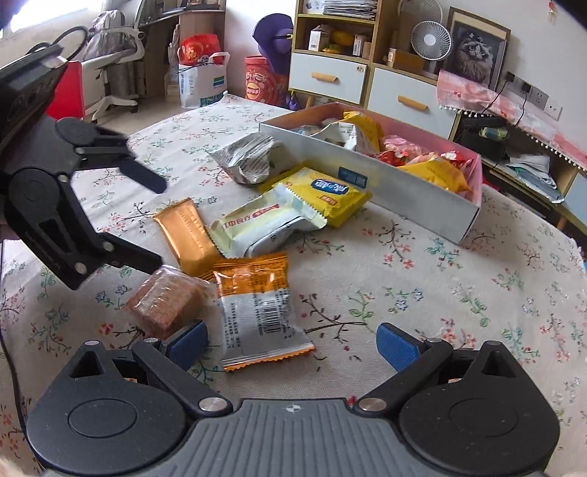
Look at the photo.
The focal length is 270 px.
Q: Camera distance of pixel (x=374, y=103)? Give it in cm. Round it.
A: Estimated at 95 cm.
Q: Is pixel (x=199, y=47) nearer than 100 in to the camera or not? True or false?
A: true
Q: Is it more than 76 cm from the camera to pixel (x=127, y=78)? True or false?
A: true
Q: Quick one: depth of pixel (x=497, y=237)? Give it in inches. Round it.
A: Somewhere near 10 in.
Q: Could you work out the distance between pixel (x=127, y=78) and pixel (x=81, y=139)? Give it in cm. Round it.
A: I'd say 230 cm.
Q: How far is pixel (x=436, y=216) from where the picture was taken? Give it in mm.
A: That's 227 mm.
